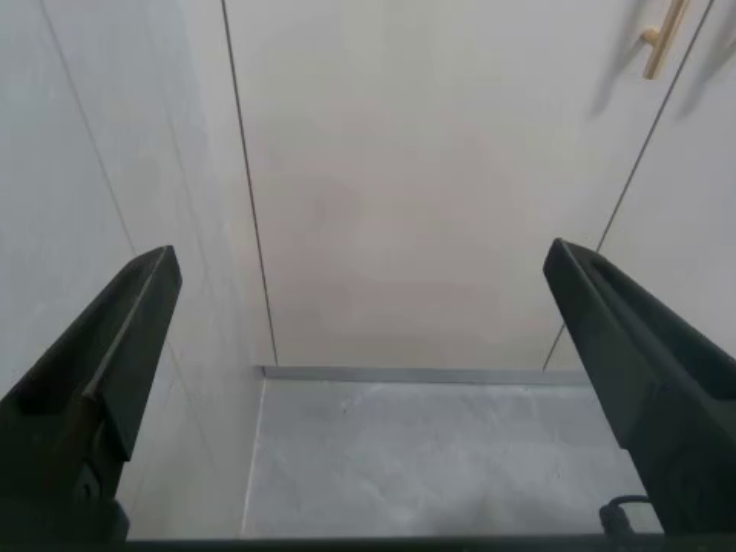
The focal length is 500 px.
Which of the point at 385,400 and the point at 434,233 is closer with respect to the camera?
the point at 434,233

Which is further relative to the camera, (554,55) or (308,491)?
(308,491)

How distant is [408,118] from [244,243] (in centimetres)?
23.5

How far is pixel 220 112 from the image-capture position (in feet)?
1.538

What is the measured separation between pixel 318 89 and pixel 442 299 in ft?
1.024

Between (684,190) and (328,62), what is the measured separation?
404 mm

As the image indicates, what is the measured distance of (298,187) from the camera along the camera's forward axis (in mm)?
530

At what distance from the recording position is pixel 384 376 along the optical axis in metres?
0.840

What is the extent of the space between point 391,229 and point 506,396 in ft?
1.397

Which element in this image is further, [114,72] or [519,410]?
[519,410]

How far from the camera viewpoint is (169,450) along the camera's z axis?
0.381m

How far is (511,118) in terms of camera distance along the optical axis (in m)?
0.485

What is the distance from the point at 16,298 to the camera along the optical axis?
190 mm

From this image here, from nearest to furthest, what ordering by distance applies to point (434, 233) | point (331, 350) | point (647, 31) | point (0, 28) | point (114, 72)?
1. point (0, 28)
2. point (114, 72)
3. point (647, 31)
4. point (434, 233)
5. point (331, 350)

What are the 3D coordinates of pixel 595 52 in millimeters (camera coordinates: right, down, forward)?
(195, -192, 447)

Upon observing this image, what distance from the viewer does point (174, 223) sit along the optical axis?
378 millimetres

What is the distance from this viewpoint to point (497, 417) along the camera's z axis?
2.686ft

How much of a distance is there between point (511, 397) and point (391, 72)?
0.591m

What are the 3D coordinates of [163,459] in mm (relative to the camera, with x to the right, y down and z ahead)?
(-155, 139, 367)

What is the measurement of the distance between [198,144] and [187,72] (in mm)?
62

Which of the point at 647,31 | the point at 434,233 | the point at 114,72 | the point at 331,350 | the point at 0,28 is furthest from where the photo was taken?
the point at 331,350

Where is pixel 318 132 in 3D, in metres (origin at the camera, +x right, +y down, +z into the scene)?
(-0.049, -0.140, 0.488)

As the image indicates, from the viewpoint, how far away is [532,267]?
61.6cm
